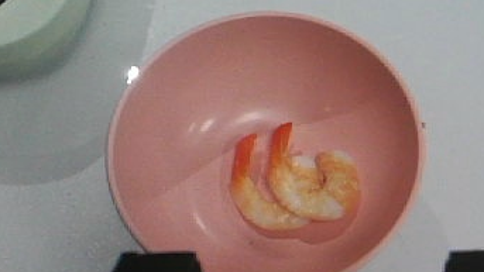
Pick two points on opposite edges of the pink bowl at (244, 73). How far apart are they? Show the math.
Physical size ≈ 13.2 cm
Edge pixels: (137, 78), (395, 226)
Apparent size = √((395 - 137)² + (226 - 78)²) = 297 px
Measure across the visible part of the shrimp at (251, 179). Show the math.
Physical size ≈ 4.7 cm
Edge pixels: (235, 152), (281, 230)
Apparent size = √((281 - 235)² + (230 - 152)²) = 91 px
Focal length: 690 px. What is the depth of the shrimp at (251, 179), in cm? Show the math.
Depth = focal length × physical size / apparent size = 690 × 4.7 / 91 = 35.6 cm
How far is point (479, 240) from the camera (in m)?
0.341
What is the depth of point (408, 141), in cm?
31.2
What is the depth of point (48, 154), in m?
0.359
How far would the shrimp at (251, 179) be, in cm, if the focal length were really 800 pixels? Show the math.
Depth = focal length × physical size / apparent size = 800 × 4.7 / 91 = 41.3 cm
